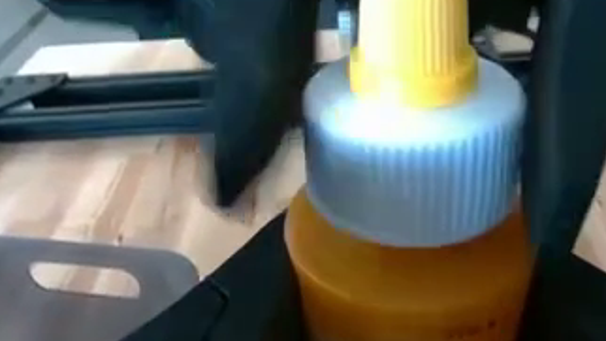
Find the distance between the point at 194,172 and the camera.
Approx. 0.464 m.
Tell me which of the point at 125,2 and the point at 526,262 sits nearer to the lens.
The point at 526,262.
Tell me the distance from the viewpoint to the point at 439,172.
Approx. 0.064 m.
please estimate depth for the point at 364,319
Approx. 0.071 m.
